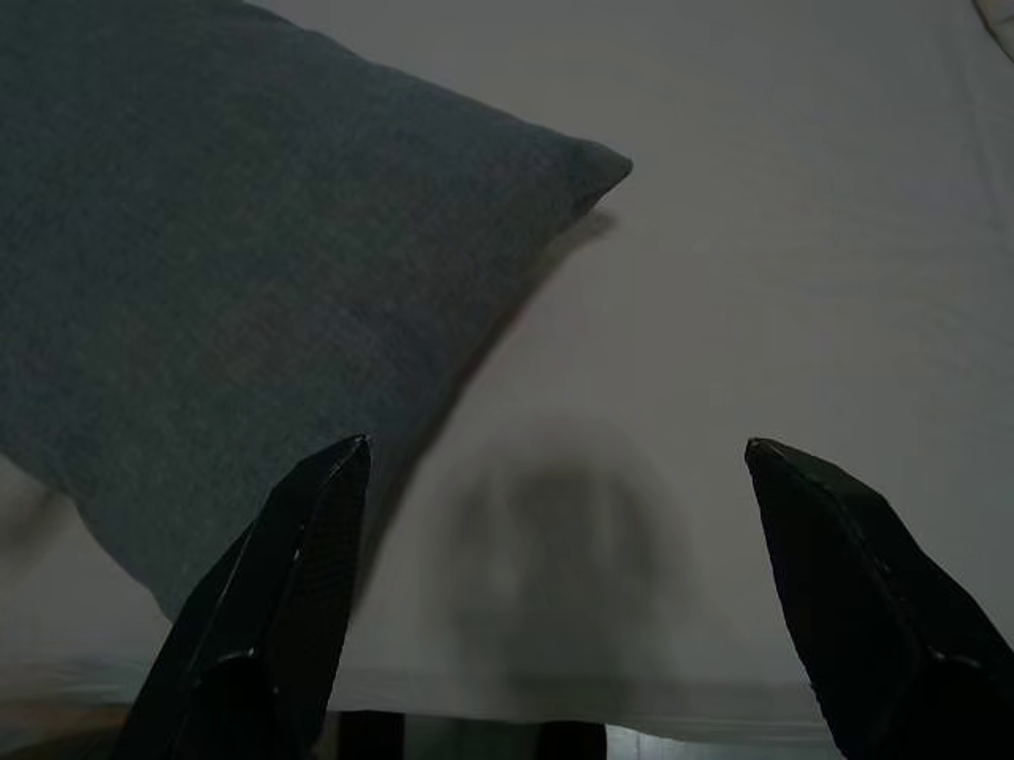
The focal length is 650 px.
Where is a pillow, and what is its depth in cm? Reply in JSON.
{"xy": [224, 268], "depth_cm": 23.5}
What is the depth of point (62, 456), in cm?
23.0
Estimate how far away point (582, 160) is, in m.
0.28
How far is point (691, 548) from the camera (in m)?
0.29
